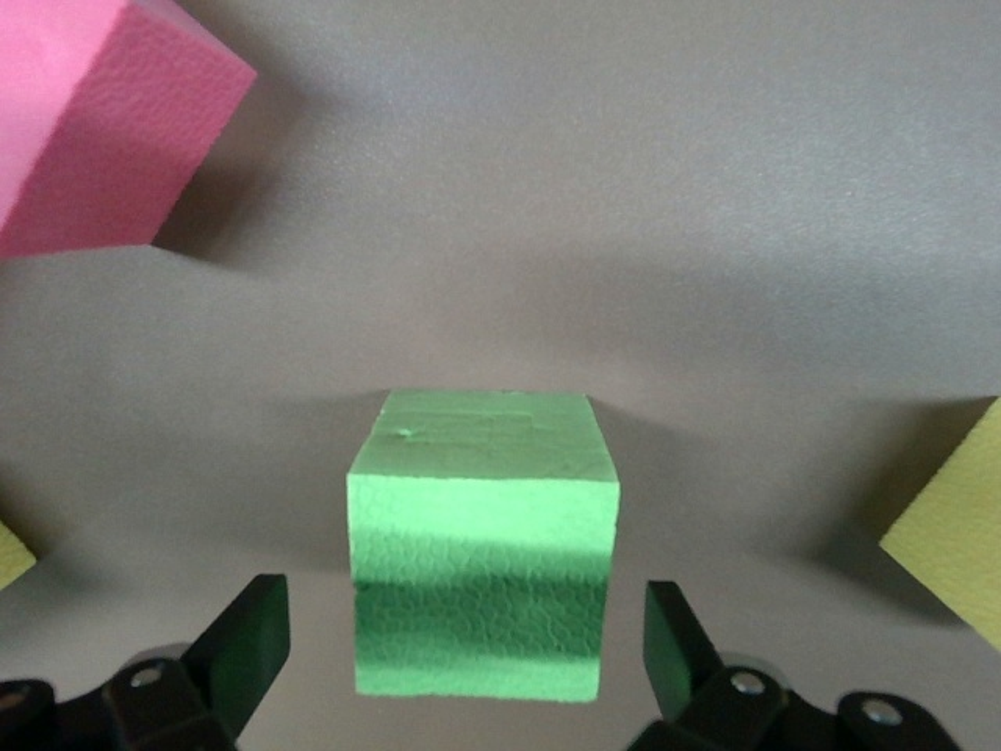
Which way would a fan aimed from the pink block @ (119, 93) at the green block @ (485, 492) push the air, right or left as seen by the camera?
right
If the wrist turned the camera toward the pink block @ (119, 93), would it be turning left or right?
left
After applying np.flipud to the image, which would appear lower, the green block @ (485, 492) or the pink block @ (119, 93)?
the pink block
